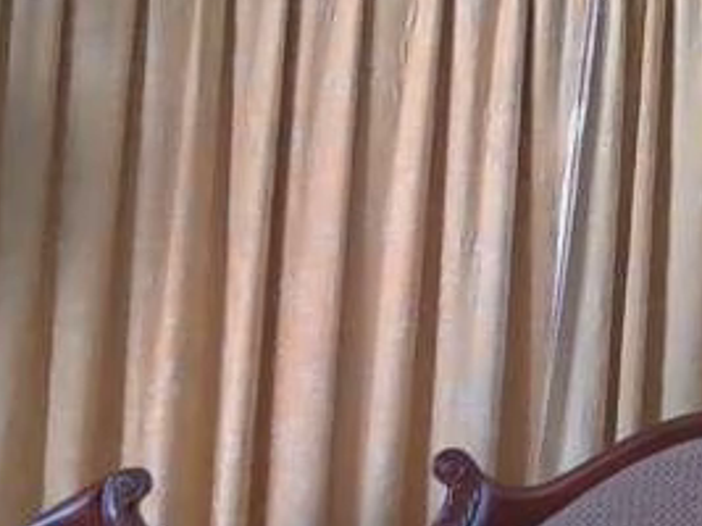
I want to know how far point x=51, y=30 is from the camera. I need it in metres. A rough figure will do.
2.47 metres.
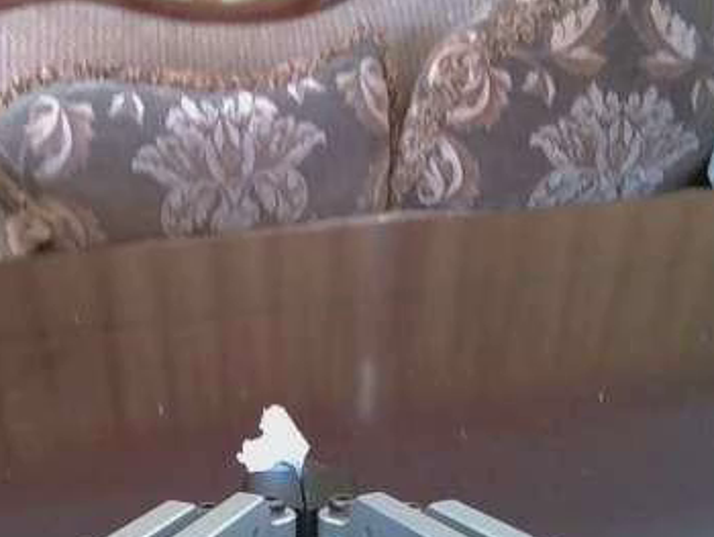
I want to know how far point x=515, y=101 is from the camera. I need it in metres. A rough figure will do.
1.37 metres.
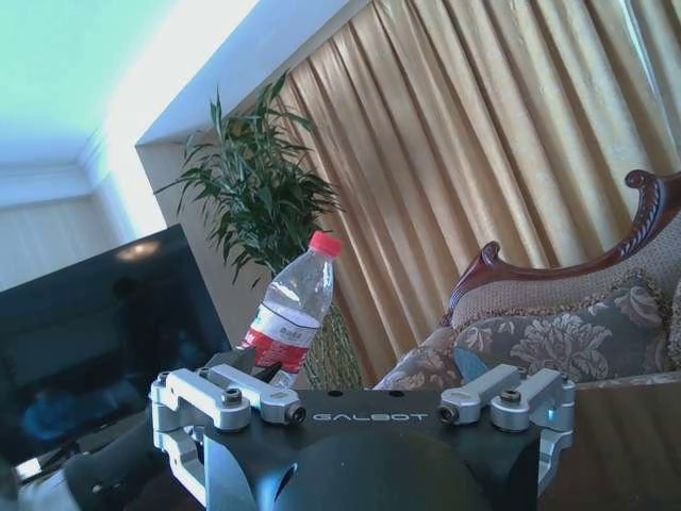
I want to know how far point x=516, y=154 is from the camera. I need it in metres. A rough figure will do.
2.07 metres.
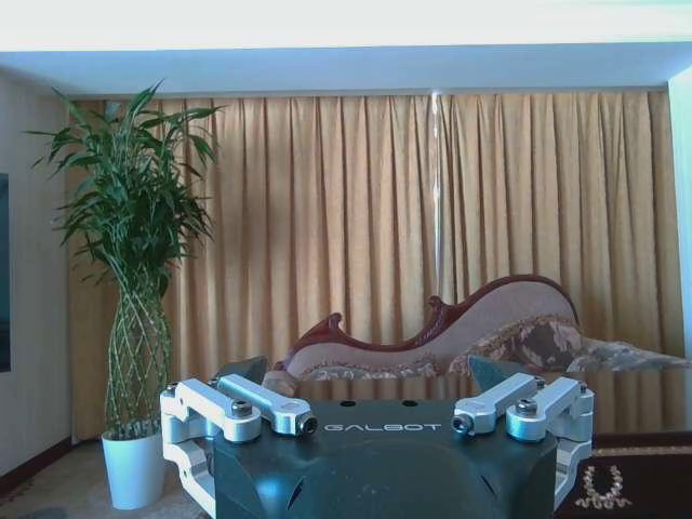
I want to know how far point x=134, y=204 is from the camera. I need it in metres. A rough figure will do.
2.08 metres.
